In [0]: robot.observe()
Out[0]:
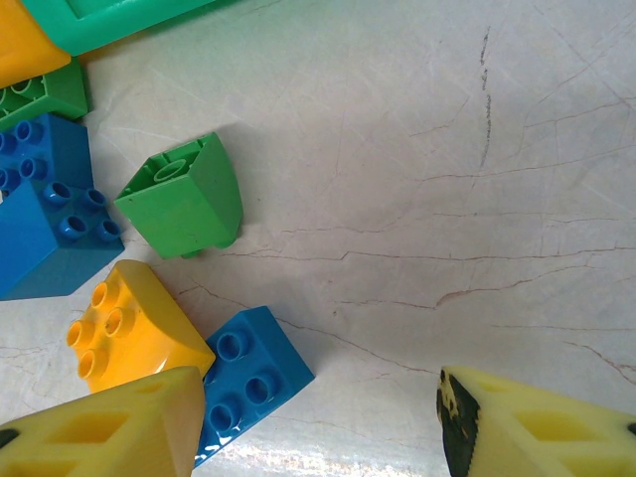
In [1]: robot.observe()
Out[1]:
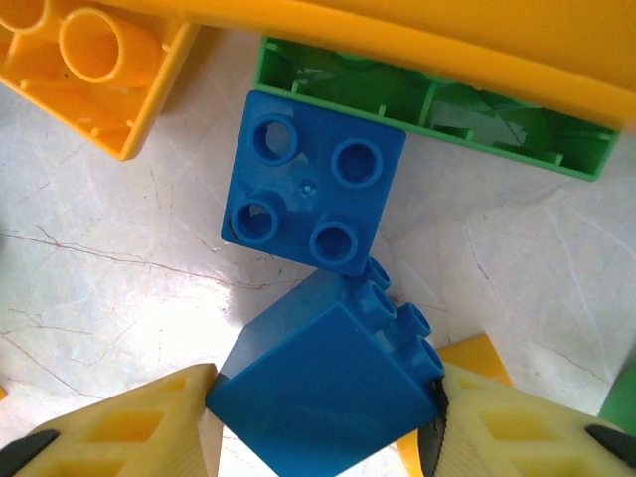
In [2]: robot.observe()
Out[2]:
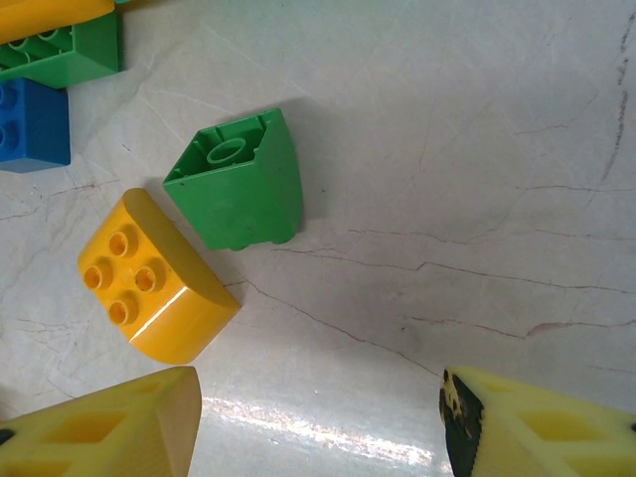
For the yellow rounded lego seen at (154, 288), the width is 36 millimeters.
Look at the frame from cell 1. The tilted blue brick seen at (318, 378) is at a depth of 76 millimeters.
